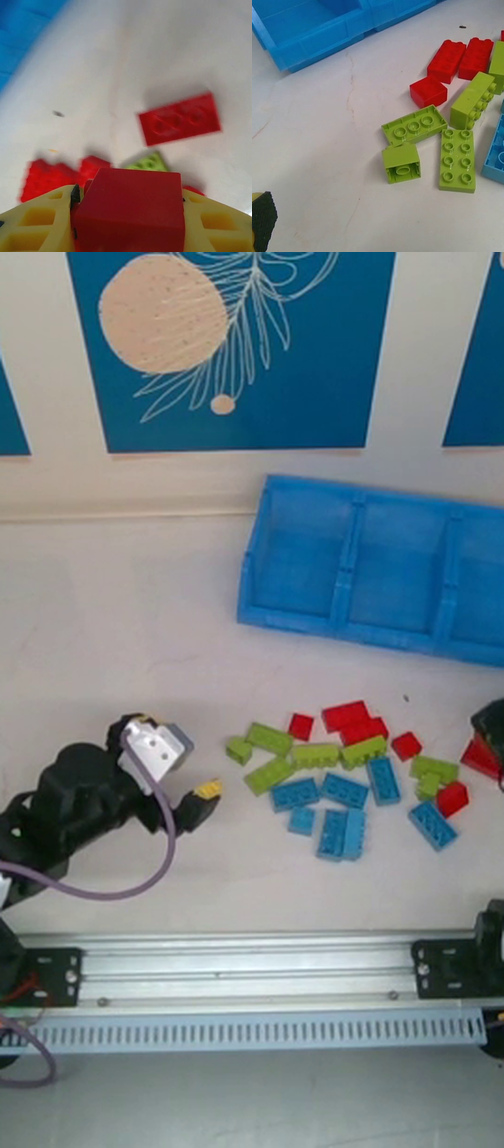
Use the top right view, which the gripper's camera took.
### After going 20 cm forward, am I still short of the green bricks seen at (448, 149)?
no

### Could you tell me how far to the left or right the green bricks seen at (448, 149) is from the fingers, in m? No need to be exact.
right: 0.05 m

